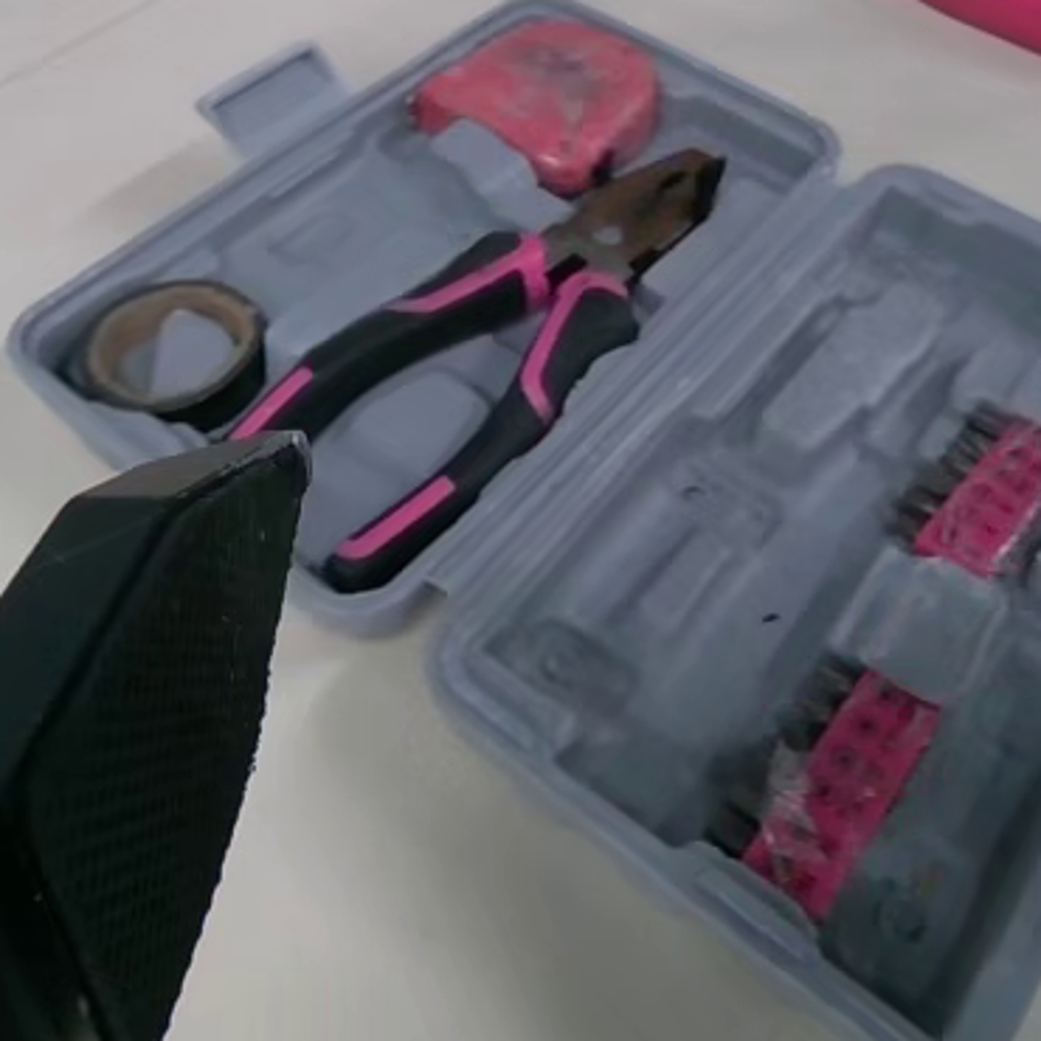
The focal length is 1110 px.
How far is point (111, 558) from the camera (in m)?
0.069
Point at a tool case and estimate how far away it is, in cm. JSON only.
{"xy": [654, 575], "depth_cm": 23.2}
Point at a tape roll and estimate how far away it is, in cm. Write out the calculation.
Location: (128, 327)
Endpoints: (92, 327), (261, 369)
Size in pixels = √((261 − 92)² + (369 − 327)²) = 174 px
Real size ≈ 4.3 cm
Distance from the camera = focal length × real size / size in pixels = 1110 × 4.3 / 174 = 27.4 cm
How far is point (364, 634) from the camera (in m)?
0.226
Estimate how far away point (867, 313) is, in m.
0.275
